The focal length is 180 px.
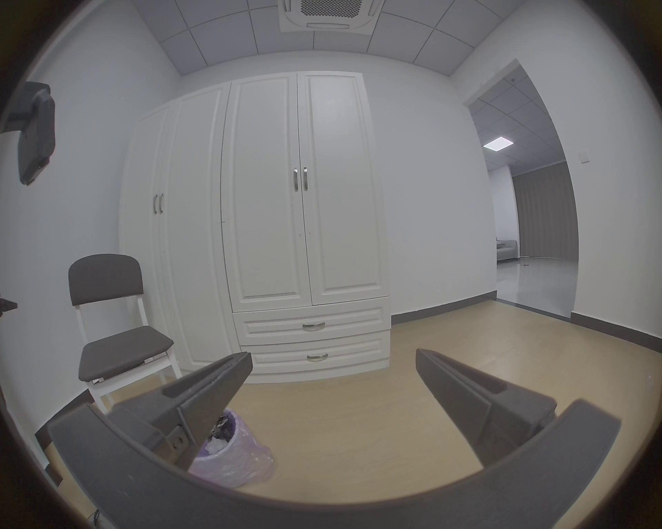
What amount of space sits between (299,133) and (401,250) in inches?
45.22

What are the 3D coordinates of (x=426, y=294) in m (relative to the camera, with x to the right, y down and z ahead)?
(0.875, 0.269, 1.512)

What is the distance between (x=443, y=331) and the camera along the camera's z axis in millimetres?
1233

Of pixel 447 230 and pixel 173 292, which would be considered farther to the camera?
pixel 447 230

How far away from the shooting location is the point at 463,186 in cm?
147.0

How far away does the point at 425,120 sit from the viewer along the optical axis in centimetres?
136.8

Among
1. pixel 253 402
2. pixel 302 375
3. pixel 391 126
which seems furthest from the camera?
pixel 391 126

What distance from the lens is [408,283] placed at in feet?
4.858

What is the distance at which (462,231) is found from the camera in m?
1.511

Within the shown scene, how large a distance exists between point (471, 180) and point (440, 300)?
1309 mm

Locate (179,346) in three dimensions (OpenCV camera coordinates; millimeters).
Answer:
(-875, 472, 776)

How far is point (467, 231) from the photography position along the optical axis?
1.518 metres

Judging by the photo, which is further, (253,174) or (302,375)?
(302,375)

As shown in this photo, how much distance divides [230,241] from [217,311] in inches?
14.00

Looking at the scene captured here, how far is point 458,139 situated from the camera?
142.4 cm

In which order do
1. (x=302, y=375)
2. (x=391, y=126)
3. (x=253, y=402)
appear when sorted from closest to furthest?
(x=253, y=402) < (x=302, y=375) < (x=391, y=126)

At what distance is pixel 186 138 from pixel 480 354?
7.036 ft

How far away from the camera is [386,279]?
864 millimetres

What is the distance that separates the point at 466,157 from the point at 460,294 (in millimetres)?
1466

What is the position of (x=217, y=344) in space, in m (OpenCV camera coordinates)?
(-0.607, 0.425, 0.803)

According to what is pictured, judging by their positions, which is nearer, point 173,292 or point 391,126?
point 173,292

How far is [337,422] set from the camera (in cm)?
60.0

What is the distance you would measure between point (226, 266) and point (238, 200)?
31.6 centimetres
